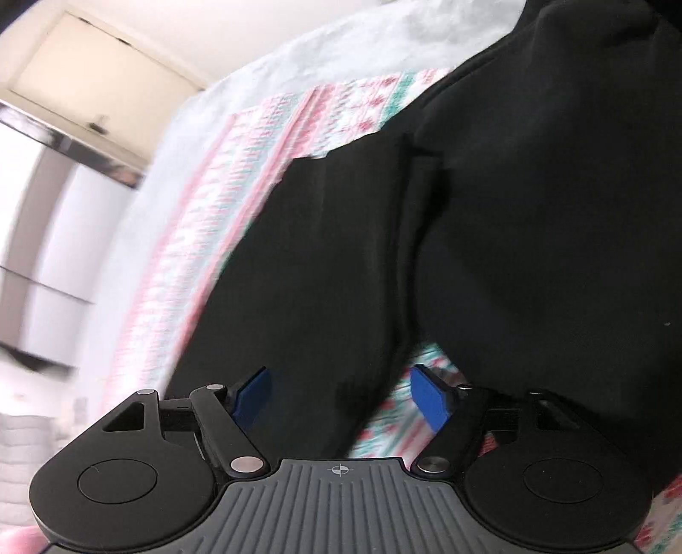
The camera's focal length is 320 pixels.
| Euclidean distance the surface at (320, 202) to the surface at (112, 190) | 80.3 inches |
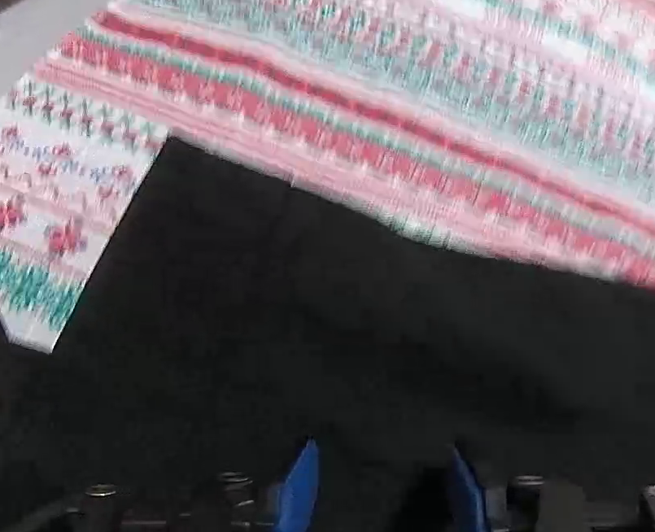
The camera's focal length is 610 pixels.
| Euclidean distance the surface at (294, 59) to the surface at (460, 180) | 4.1 inches |
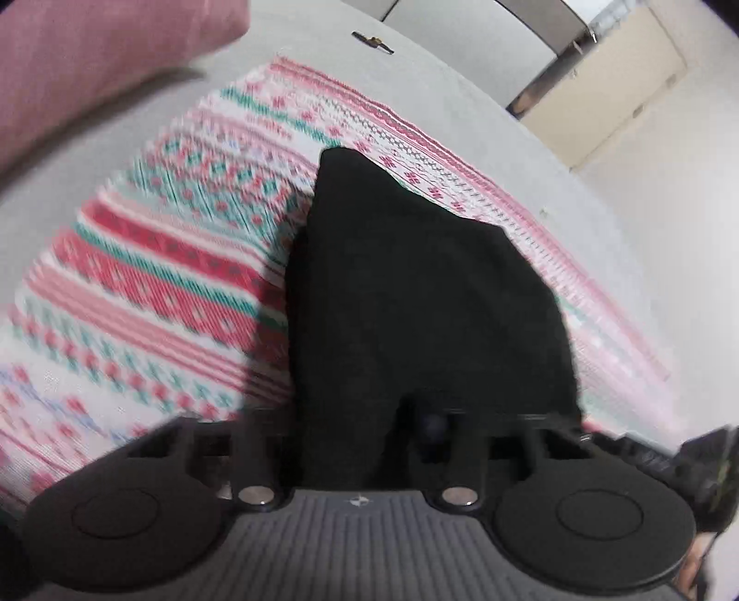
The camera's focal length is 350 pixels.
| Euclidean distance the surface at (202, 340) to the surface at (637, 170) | 106.3 inches |
